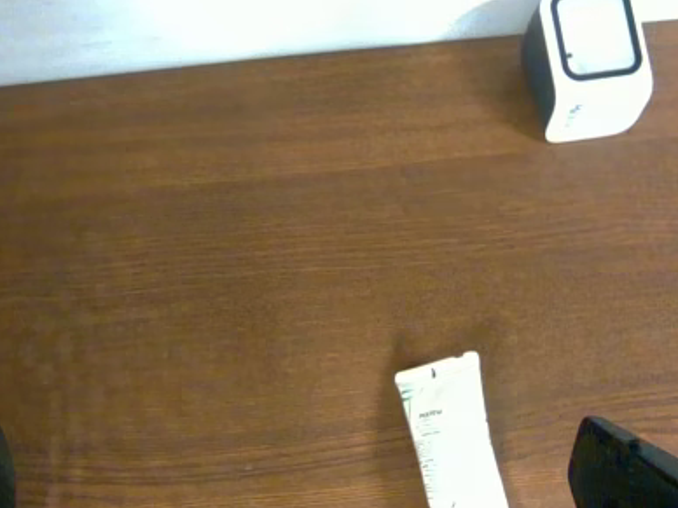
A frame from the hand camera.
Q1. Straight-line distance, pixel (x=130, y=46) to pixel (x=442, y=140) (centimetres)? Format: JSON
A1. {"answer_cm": 33.7}

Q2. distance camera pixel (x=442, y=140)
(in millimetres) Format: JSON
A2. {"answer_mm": 573}

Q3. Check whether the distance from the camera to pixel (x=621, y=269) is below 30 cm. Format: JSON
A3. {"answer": false}

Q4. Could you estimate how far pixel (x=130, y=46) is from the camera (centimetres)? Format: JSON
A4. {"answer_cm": 57.5}

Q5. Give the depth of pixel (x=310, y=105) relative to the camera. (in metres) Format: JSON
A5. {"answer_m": 0.587}

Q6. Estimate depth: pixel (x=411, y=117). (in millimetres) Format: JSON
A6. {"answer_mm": 583}

